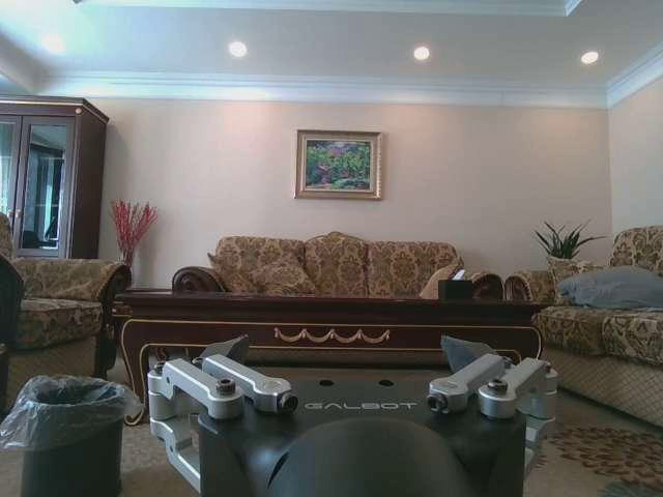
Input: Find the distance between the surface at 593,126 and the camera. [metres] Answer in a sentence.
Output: The camera is 3.86 m from the surface at 593,126.
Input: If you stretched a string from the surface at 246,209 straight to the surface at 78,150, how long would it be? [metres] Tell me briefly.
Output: Estimated: 1.46 m.
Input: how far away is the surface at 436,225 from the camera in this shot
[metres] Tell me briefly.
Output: About 3.75 m from the camera.
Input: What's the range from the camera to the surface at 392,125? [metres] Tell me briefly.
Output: About 3.84 m from the camera.
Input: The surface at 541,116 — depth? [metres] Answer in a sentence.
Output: It's roughly 3.86 m from the lens.
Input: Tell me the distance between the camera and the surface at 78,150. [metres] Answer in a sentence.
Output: The camera is 3.37 m from the surface at 78,150.
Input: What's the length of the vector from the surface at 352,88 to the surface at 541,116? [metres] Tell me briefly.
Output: About 1.83 m apart.
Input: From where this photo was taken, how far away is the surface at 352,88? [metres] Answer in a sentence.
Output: I'd say 3.86 m.
